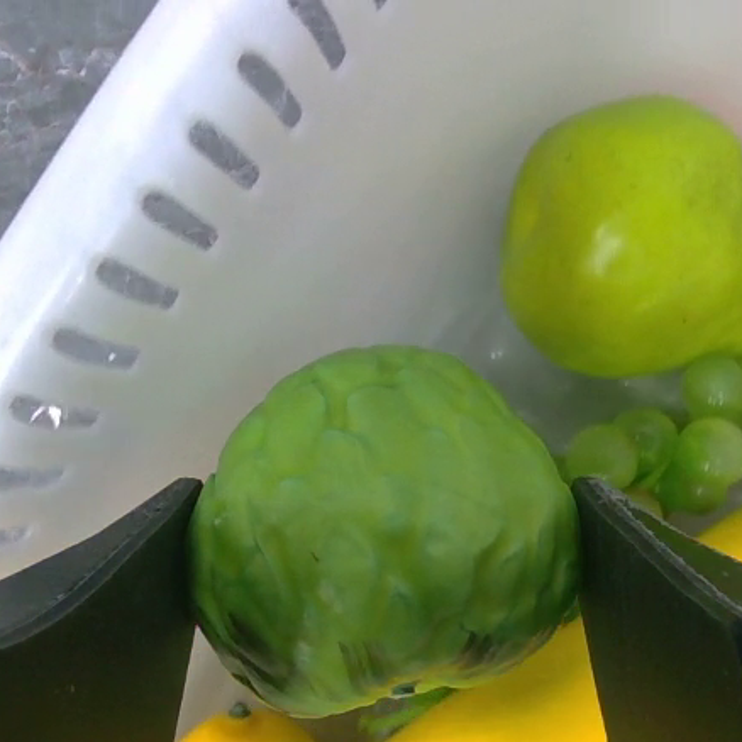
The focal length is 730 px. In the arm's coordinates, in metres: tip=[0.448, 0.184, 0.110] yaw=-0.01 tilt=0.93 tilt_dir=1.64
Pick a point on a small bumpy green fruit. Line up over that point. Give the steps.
Small bumpy green fruit: at (383, 542)
Where the gripper would land: (392, 493)
Gap right in the image ~ 0.003 m
Gap up in the image ~ -0.005 m
Image right, in the arm's axes = (cos(yaw), sin(yaw)) = (cos(-0.01), sin(-0.01)) = (1.000, -0.010)
Image up, in the arm's axes = (-sin(yaw), cos(yaw)) = (0.010, 1.000)
Move = gap right * image right + gap up * image up = 0.003 * (1.000, -0.010) + (-0.005) * (0.010, 1.000) = (0.003, -0.005) m
Goal = tip + move = (0.448, 0.184) + (0.003, -0.005) = (0.451, 0.179) m
Distance to move = sqrt(0.003**2 + (-0.005)**2) = 0.006 m
Lined up to begin with (within 0.02 m)? 0.006 < 0.02, so yes
